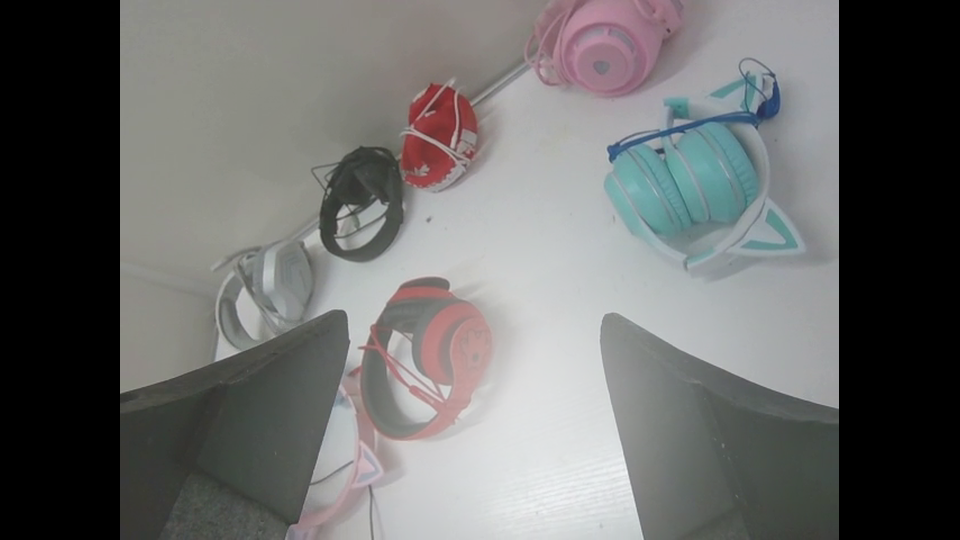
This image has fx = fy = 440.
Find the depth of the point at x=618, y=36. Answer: 441 millimetres.
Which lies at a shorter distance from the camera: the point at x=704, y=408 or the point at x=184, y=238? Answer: The point at x=704, y=408.
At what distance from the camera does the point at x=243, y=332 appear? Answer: 744 millimetres.
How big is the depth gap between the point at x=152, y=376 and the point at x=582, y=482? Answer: 459 millimetres.
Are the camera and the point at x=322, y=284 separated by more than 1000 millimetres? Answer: No.
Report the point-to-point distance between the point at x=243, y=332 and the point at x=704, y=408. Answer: 813 millimetres.
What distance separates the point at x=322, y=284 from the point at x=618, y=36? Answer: 567 millimetres.
